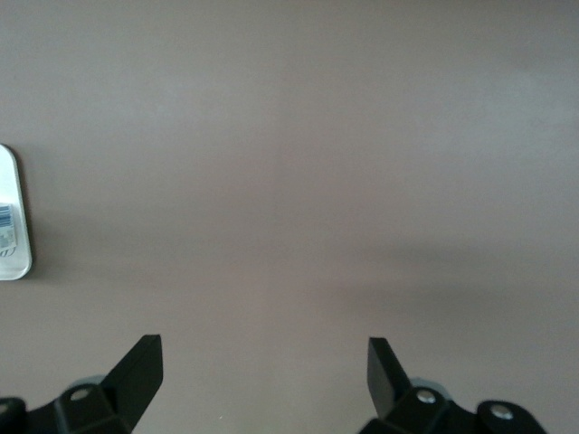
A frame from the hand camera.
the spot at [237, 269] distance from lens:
56.8 cm
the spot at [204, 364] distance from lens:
59.8 cm
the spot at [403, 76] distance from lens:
51.5 cm
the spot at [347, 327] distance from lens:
58.3 cm
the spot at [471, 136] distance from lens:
52.8 cm
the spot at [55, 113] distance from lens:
52.9 cm
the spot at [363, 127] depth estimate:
52.8 cm
